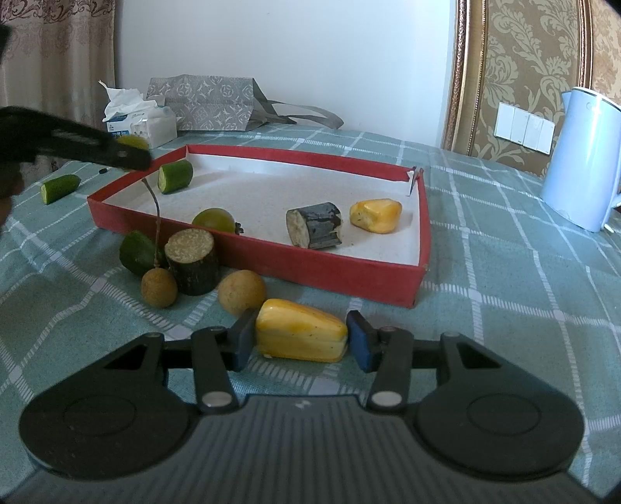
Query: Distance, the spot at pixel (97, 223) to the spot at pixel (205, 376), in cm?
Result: 27.2 cm.
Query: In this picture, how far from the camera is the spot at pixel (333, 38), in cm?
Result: 64.7 cm.
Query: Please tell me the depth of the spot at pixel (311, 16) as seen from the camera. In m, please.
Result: 0.625 m.
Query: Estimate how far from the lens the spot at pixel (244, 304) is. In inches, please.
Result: 6.4 in.
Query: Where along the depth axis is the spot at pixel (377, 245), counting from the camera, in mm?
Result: 240 mm.
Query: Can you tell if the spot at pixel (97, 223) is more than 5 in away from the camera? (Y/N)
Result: Y.
